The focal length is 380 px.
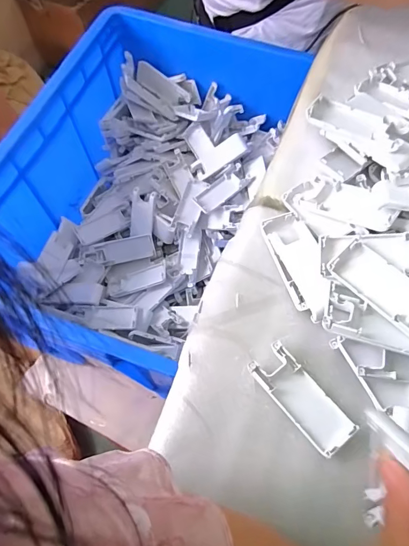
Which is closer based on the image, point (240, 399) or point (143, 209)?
point (240, 399)

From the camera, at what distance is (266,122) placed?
2.346 ft

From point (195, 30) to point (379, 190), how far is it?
456 millimetres

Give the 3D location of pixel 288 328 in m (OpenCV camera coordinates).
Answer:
(0.081, 0.056, 0.356)

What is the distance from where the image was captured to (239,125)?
741mm

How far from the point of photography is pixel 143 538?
0.565 ft

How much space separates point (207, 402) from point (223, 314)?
86 mm

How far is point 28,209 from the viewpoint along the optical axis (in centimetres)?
62.2

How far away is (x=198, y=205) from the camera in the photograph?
665mm

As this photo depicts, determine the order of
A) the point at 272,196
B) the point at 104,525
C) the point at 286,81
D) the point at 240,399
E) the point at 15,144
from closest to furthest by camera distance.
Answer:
the point at 104,525 < the point at 240,399 < the point at 272,196 < the point at 15,144 < the point at 286,81

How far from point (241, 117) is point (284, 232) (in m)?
0.40

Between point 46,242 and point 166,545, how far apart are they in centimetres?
55.9

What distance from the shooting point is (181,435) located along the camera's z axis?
31.9cm

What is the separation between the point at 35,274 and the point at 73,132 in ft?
0.79

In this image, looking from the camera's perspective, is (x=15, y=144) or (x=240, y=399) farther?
(x=15, y=144)

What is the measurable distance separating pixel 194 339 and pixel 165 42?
550 mm

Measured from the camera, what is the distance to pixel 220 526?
0.629ft

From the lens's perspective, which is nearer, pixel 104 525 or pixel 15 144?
pixel 104 525

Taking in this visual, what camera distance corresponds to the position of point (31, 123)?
59.8 centimetres

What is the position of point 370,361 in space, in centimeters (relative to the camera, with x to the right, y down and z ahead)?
(14.6, 7.9, 31.5)

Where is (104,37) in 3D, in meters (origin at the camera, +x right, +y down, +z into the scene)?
(-0.154, -0.362, 0.697)

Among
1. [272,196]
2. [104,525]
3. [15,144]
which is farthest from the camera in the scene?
[15,144]

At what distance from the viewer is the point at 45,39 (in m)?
1.57
